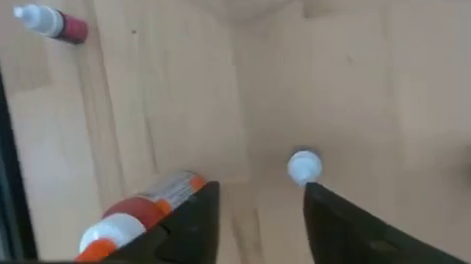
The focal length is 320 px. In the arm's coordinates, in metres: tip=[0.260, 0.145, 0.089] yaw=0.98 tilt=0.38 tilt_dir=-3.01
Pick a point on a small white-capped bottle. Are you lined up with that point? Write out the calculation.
Small white-capped bottle: at (304, 167)
Where the gripper would land: (289, 167)
Gap right in the image ≈ 0.009 m
Gap up in the image ≈ 0.000 m
Image right, in the arm's axes = (cos(yaw), sin(yaw)) = (cos(0.98), sin(0.98)) = (0.557, 0.830)
Image up, in the arm's axes = (-sin(yaw), cos(yaw)) = (-0.830, 0.557)
Move = gap right × image right + gap up × image up = 0.009 × (0.557, 0.830) + 0.000 × (-0.830, 0.557) = (0.005, 0.007) m
Target = tip + move = (0.260, 0.145) + (0.005, 0.007) = (0.265, 0.152) m
Length of the move = √(0.005² + 0.007²) = 0.009 m
Lined up (within 0.02 m)? 0.009 < 0.02, so yes
